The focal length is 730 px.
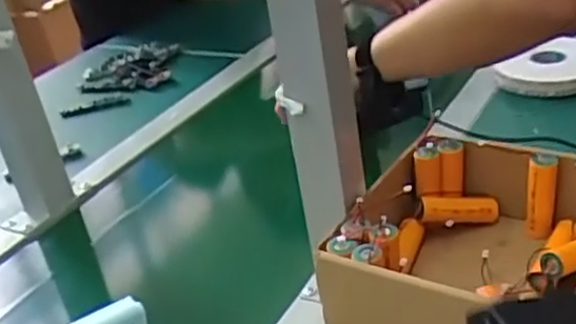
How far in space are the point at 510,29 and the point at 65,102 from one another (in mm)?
651

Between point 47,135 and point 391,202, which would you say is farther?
point 47,135

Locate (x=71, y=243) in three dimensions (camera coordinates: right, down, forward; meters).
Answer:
(-0.233, 0.088, 0.791)

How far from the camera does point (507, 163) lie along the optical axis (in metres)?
0.59

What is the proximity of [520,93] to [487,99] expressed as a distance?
1.96 inches

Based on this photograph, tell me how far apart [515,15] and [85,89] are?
2.210 ft

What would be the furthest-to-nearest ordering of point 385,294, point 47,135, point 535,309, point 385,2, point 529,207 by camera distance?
point 385,2 > point 47,135 > point 529,207 > point 385,294 > point 535,309

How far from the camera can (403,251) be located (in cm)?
61.7

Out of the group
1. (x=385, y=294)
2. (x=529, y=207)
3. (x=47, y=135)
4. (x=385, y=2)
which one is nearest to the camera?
(x=385, y=294)

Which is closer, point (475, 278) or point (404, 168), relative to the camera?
point (475, 278)

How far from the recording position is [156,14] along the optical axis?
1153 millimetres

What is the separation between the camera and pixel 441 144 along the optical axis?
61.3 cm

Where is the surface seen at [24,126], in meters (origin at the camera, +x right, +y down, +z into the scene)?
(-0.253, -0.034, 0.715)

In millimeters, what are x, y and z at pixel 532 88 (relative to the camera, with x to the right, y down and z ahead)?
(287, -86, 845)

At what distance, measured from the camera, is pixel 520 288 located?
1.778 feet

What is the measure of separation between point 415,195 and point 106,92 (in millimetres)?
575

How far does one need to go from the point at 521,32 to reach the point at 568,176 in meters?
0.12

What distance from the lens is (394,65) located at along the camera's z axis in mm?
724

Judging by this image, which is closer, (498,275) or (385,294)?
(385,294)

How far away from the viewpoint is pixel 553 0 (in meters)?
0.58

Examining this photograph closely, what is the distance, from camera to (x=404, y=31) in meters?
0.68

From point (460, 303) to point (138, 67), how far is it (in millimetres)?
750

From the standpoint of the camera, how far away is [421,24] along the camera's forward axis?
65.3 centimetres
